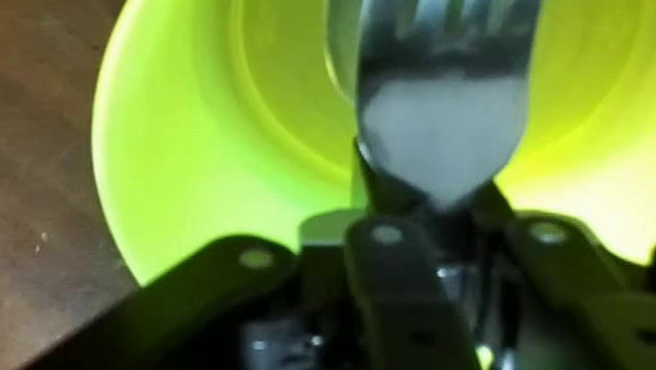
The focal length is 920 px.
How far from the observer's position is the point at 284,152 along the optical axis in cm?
20.2

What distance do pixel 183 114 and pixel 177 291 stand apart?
0.07m

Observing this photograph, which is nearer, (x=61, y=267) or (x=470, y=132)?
(x=470, y=132)

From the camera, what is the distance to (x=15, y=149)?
0.20m

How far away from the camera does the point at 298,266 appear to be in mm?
122

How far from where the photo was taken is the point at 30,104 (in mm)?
192

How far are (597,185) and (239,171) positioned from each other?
0.245 feet

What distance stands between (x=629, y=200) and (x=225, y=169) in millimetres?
82

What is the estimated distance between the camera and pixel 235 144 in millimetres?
193

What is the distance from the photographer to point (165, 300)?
11.2 centimetres

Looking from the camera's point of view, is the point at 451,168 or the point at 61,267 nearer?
the point at 451,168

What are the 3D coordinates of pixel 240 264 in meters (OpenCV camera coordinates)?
(-0.011, 0.010, 0.119)

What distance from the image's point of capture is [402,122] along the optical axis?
15.4 cm

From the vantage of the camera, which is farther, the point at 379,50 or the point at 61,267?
the point at 61,267

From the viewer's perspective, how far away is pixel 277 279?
0.12 meters

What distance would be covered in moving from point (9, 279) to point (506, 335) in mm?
136

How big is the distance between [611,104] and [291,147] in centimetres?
6.7

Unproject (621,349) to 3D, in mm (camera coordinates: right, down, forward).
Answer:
(30, 17, 100)

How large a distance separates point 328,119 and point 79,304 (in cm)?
8.1

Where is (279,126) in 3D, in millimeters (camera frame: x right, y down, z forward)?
(-11, -13, 199)

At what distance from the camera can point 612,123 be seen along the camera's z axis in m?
0.19
